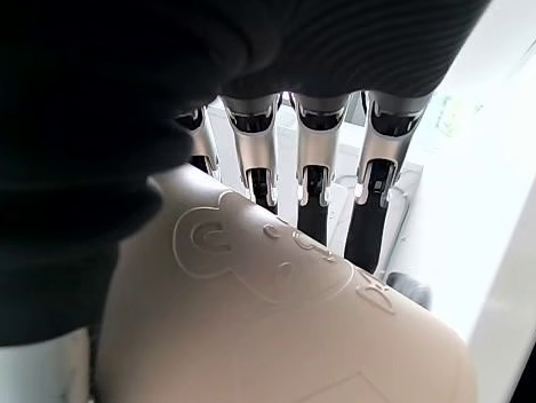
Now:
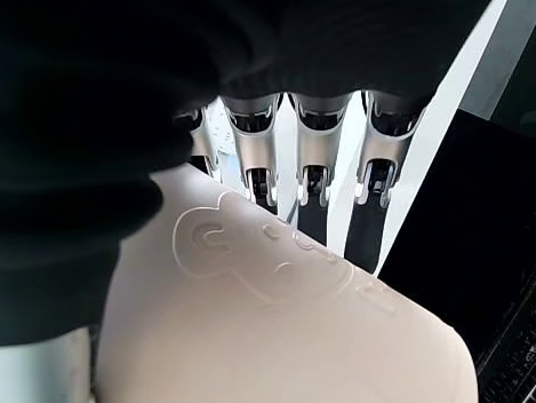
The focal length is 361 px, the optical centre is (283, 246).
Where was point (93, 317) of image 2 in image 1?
on the gripper
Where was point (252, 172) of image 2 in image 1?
on the gripper
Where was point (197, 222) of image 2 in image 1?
moved
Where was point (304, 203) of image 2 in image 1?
on the gripper
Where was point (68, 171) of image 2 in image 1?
on the gripper
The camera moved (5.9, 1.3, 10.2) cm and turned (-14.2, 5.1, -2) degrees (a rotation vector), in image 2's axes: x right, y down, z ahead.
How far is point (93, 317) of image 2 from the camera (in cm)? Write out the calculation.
Same point in image 1: it moves with the camera, so can't triangulate
Depth by eye ≈ 6.6 cm
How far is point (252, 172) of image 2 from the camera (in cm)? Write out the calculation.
Same point in image 1: it moves with the camera, so can't triangulate
Depth by eye ≈ 15.4 cm
